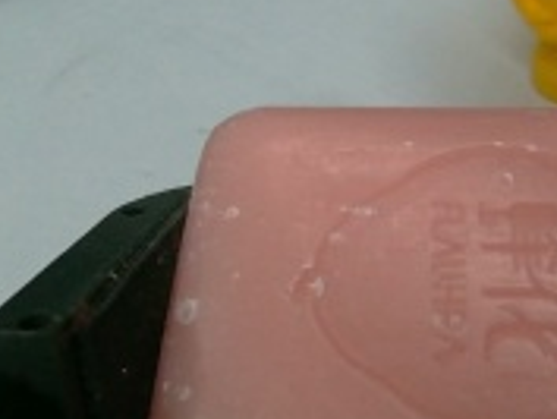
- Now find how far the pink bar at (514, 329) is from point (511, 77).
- roughly 15.8 cm
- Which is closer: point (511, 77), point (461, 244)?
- point (461, 244)
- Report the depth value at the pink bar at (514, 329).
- roughly 6.8 cm
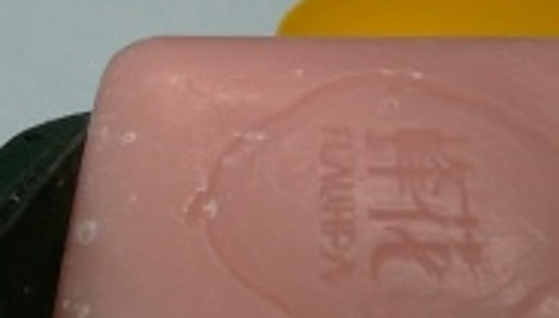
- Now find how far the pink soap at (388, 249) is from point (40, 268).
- roughly 3.9 cm
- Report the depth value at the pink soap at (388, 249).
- roughly 7.1 cm
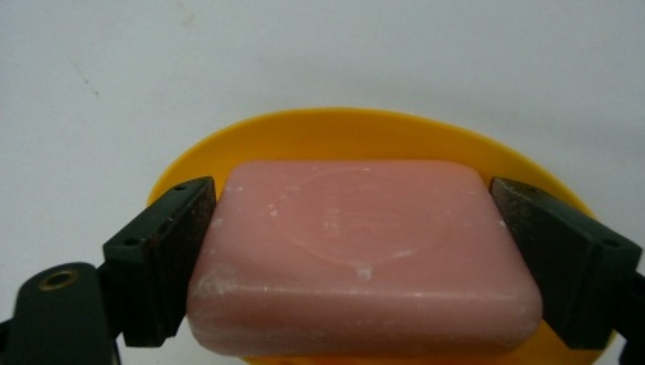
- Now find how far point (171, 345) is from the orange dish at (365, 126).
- roughly 12.4 cm
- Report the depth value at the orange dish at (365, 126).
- roughly 9.5 cm
